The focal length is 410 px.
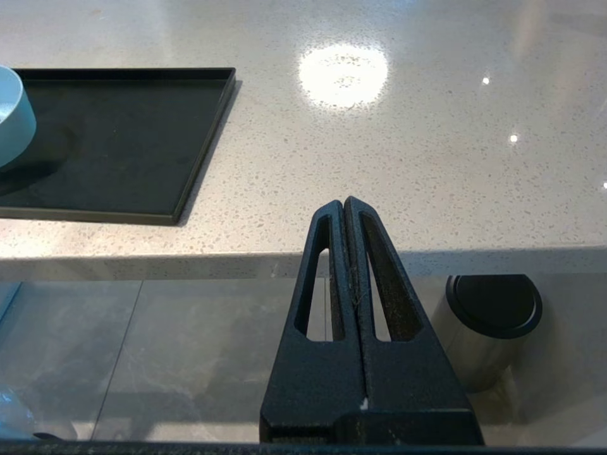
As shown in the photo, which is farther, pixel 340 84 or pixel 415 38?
pixel 415 38

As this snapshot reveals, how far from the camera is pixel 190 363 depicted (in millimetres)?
1052

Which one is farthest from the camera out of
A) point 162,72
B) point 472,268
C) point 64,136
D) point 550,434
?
point 550,434

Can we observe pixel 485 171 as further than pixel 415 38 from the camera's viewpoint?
No

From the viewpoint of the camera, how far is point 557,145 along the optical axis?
379 mm

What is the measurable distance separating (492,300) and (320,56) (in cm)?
58.5

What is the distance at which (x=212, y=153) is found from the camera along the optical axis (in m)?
0.40

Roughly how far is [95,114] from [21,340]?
962mm

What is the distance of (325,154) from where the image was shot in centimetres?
38.9

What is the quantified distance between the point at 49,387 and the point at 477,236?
3.719ft

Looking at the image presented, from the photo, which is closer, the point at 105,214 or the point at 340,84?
the point at 105,214

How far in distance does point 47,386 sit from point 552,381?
1.19 meters

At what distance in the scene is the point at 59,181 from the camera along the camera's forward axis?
385 millimetres

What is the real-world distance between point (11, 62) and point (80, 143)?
25.4 centimetres

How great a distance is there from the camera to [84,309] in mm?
1171

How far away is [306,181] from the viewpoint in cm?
36.7

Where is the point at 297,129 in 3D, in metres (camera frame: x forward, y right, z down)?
(0.417, -0.005, -0.100)

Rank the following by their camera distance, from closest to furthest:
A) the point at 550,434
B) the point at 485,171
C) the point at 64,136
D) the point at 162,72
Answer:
the point at 485,171, the point at 64,136, the point at 162,72, the point at 550,434

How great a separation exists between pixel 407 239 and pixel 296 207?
3.78 inches

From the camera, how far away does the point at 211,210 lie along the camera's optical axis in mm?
351

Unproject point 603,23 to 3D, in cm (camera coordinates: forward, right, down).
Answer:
(51.6, 39.2, -26.8)

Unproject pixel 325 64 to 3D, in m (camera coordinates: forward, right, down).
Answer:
(0.496, 0.028, -0.199)

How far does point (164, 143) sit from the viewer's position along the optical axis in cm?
41.1
